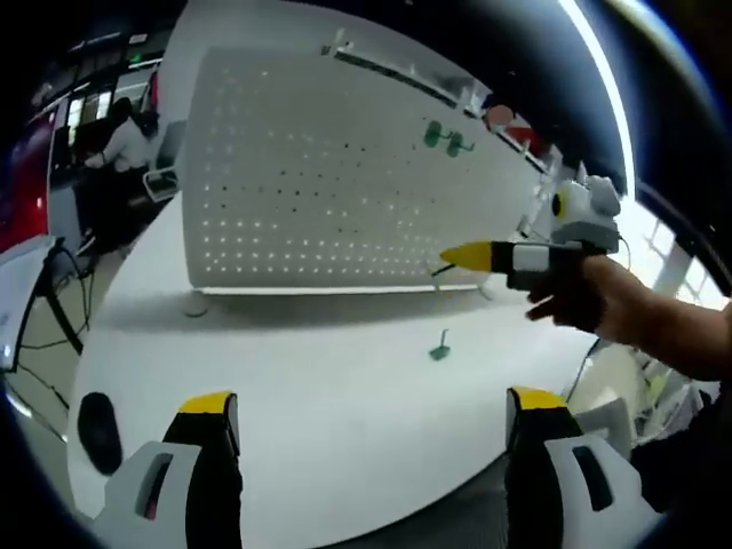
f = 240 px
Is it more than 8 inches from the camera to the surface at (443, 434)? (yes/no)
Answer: Yes.
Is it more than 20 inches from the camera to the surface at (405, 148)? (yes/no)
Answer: No.
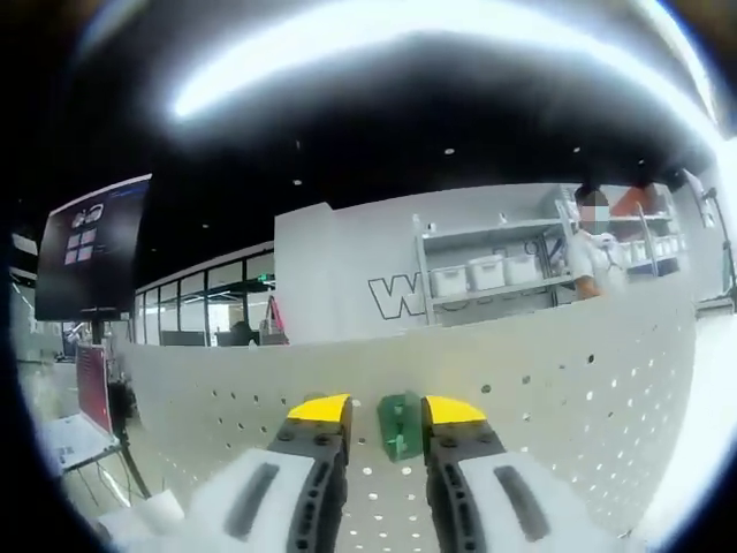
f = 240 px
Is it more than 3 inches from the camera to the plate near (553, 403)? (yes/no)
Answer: Yes.
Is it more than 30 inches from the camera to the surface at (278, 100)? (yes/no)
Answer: Yes.
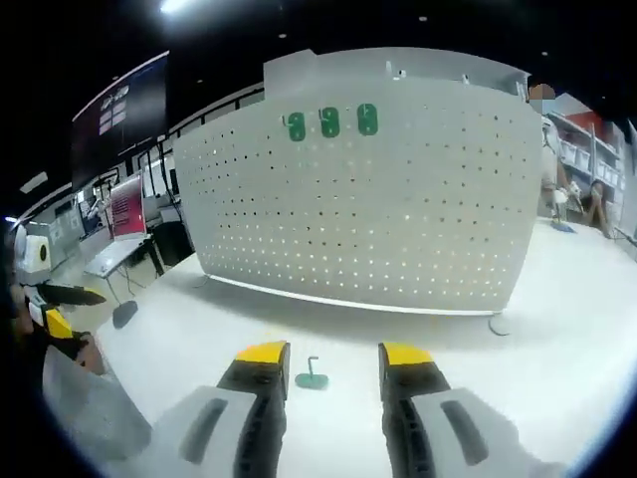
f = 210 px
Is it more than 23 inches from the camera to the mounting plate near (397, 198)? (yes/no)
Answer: No.
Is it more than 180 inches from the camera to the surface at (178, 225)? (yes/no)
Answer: No.
